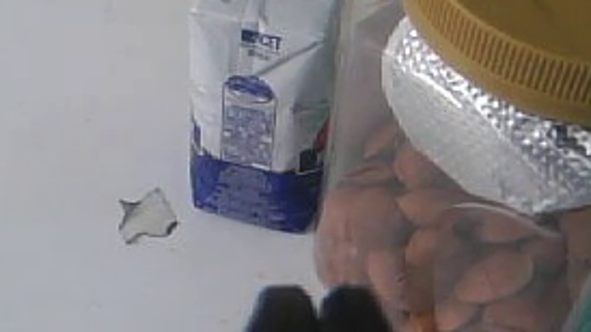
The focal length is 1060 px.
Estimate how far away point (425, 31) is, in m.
0.260
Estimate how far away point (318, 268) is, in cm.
37.1
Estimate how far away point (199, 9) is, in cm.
32.2
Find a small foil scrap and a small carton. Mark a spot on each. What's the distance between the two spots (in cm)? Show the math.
Small foil scrap: at (143, 214), depth ≈ 38.4 cm
Small carton: at (266, 74), depth ≈ 32.7 cm
Gap across the image ≈ 6.9 cm
Depth gap = 38.4 - 32.7 = 5.7 cm
Total distance = √(gap across the image² + depth gap²) = √(6.9² + 5.7²) = 8.9 cm
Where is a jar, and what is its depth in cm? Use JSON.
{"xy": [564, 106], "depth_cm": 24.4}
